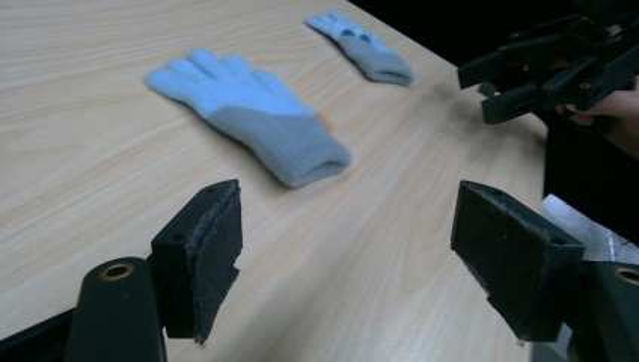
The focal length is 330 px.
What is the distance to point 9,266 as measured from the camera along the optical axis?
11.6cm

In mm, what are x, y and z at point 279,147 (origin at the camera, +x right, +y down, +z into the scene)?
(-21, -18, 174)

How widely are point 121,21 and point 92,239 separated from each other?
18.6cm

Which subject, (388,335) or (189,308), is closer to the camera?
(189,308)

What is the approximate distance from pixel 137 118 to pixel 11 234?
8.3 centimetres

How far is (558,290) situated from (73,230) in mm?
163

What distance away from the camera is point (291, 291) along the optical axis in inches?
5.69

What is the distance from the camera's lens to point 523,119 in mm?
374

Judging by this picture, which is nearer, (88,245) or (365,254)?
(88,245)

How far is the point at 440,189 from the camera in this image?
23.2cm

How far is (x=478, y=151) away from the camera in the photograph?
0.289 m

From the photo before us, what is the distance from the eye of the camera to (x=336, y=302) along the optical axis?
0.486ft

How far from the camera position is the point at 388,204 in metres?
0.203

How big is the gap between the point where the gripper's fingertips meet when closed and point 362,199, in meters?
0.086

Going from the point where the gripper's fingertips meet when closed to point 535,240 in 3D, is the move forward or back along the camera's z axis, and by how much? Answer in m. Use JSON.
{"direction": "back", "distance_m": 0.045}

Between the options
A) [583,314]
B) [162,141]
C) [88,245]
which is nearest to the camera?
[583,314]

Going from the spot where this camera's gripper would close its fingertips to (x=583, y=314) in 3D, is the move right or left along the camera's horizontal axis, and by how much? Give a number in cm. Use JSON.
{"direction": "right", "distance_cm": 4.2}

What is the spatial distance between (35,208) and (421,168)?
0.221 meters

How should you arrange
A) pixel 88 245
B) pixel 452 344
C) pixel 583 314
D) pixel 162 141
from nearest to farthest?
1. pixel 583 314
2. pixel 88 245
3. pixel 452 344
4. pixel 162 141

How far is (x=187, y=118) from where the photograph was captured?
19.5 cm

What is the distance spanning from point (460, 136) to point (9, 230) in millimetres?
306

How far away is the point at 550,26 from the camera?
0.953ft

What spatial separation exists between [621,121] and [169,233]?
1.231 ft

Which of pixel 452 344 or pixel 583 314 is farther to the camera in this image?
pixel 452 344

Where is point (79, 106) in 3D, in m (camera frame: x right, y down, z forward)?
(-0.129, -0.040, 0.174)

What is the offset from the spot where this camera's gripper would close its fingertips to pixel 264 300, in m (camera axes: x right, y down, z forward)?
(-0.033, 0.043, 0.024)

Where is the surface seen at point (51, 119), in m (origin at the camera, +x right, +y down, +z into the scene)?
(-0.135, -0.031, 0.163)
